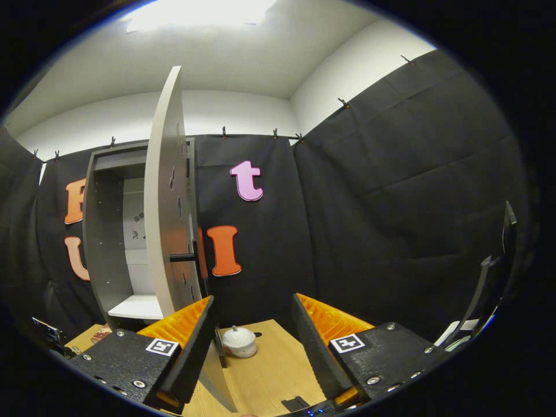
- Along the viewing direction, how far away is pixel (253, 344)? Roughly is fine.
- 42 centimeters
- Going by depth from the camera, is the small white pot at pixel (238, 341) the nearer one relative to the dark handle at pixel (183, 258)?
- no
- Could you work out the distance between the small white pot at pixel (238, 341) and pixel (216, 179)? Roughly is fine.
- 72 centimeters
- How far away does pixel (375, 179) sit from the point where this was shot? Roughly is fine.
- 67 centimeters
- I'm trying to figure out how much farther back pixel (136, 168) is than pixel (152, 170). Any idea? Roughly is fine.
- 27 centimeters
